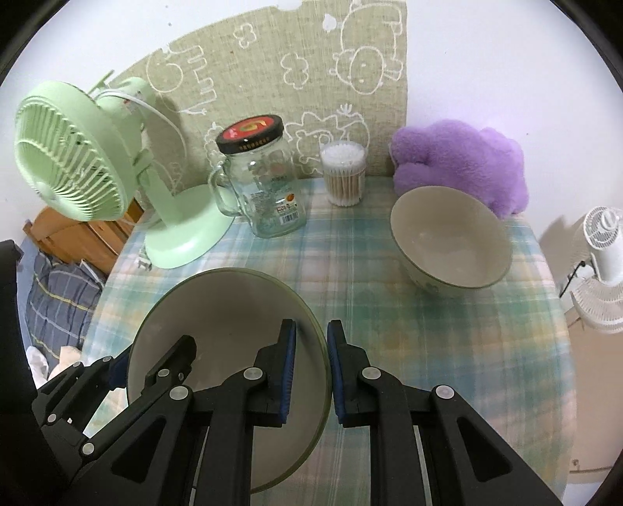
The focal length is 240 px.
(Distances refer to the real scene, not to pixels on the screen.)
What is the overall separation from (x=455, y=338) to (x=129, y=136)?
16.72 inches

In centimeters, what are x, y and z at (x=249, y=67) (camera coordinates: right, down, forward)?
(-8.1, -26.5, 23.0)

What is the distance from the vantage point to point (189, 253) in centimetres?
30.7

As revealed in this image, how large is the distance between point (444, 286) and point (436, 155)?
0.615 ft

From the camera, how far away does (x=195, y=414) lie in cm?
6.2

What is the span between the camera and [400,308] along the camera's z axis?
0.23m

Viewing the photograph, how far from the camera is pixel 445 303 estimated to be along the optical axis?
0.742ft

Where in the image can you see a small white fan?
[605,249]

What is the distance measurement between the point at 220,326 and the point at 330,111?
0.993 ft

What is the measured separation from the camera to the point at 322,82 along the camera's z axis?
24.8 cm

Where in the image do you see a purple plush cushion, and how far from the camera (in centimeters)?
(463, 163), 23.5 centimeters

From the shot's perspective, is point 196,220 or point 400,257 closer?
point 400,257

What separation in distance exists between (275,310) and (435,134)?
0.959ft

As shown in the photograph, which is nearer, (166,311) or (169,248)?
(166,311)

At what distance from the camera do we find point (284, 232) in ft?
0.99

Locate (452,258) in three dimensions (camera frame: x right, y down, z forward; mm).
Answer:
(150, -9, 222)

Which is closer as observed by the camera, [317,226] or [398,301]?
[398,301]

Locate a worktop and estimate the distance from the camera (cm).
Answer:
[389, 311], 23.2 cm

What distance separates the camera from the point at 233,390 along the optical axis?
68 mm

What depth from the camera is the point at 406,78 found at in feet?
0.73
